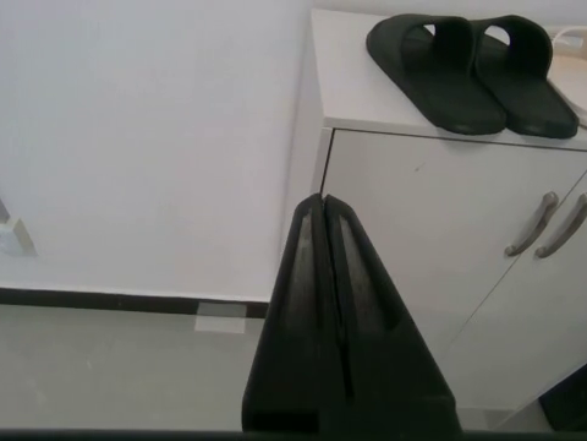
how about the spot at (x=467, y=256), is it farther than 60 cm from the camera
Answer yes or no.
No.
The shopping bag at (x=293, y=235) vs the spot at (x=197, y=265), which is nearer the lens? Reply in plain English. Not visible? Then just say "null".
null
